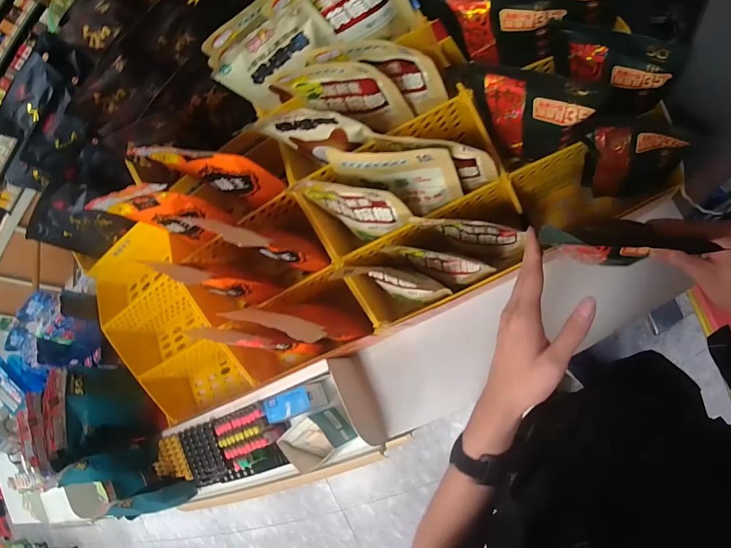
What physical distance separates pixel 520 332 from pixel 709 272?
185 millimetres

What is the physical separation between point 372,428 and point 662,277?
54.9 cm

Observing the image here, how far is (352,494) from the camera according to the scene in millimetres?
1534

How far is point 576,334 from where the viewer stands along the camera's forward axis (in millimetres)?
291

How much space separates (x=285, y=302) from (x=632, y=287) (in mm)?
547

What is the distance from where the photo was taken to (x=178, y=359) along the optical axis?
720mm

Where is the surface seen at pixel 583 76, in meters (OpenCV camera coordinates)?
(0.257, -0.245, 0.412)

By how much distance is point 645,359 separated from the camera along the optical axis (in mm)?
676

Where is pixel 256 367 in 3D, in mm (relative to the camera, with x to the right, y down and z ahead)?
(-209, 173, 745)

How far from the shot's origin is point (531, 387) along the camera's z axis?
1.012 feet

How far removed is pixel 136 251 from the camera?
712mm

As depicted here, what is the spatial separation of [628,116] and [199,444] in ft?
2.867

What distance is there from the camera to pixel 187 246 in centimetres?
60.7

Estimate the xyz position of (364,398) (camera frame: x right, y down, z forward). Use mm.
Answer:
(-7, 214, 692)

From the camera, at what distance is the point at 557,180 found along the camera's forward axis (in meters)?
0.580

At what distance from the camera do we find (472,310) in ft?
2.103
